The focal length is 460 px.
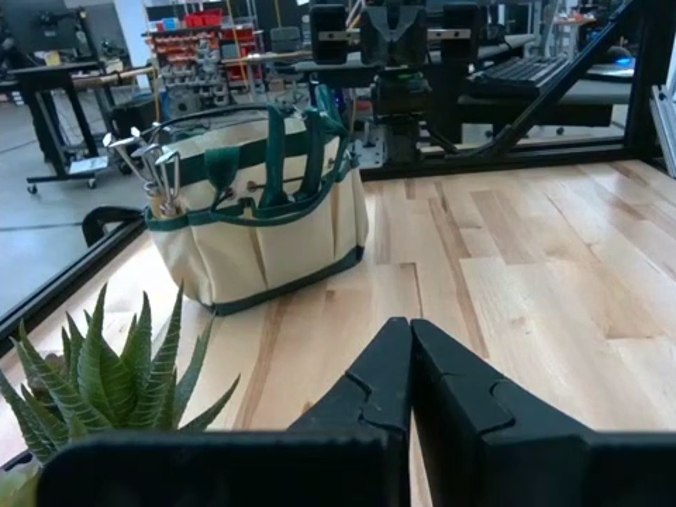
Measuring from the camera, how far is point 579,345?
0.275m

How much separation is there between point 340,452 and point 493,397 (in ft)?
0.127

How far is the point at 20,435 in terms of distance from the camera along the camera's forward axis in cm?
29.9

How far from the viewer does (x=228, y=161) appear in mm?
344

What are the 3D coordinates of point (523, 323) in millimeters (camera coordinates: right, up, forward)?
(127, -48, 305)

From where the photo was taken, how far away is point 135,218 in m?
0.594

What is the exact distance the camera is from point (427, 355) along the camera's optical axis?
8.4 cm

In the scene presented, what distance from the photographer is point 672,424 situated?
0.206 metres

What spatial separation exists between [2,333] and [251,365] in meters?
0.246

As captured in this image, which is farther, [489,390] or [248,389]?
[248,389]

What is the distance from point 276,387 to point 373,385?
0.775ft

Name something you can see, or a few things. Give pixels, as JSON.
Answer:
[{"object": "hand fork", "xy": [147, 147]}]

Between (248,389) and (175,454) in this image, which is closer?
(175,454)

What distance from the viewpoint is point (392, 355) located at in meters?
0.083

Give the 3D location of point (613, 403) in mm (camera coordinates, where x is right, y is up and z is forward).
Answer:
(141, -77, 223)

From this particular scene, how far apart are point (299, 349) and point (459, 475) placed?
26.3 centimetres

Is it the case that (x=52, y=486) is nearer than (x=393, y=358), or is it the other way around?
(x=52, y=486)

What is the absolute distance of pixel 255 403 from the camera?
284 mm
